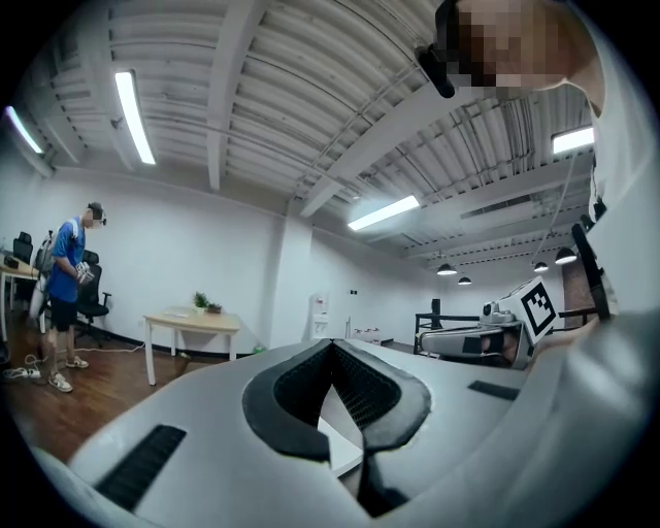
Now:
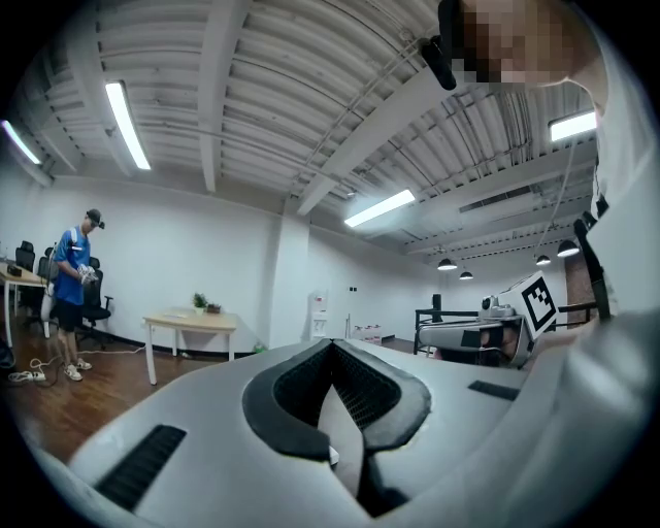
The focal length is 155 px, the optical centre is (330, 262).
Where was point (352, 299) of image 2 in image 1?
[352, 302]
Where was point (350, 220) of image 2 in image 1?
[353, 223]
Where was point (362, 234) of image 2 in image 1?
[364, 238]
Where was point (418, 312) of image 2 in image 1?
[417, 317]
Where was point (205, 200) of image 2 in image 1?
[209, 198]
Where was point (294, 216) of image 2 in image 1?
[297, 217]
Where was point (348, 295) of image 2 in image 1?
[348, 298]
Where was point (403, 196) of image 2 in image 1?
[407, 201]
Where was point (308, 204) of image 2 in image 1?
[312, 206]
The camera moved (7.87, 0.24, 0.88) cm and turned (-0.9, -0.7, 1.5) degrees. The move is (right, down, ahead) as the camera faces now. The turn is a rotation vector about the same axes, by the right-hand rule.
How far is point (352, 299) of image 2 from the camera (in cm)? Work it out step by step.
In image 1: (352, 302)
Lens distortion: small
With the camera's turn undone = (352, 302) rotated by (0.9, 0.7, -1.5) degrees = (355, 299)
Parallax in x = 355 − 352 = 3 px, too small to triangulate
Estimated depth ≈ 349.8 cm
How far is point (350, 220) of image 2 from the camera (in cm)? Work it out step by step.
In image 1: (353, 223)
Lens distortion: small
With the camera's turn undone = (353, 223) rotated by (0.9, 0.7, -1.5) degrees = (354, 220)
Parallax in x = 354 − 350 = 4 px, too small to triangulate
Estimated depth ≈ 246.7 cm
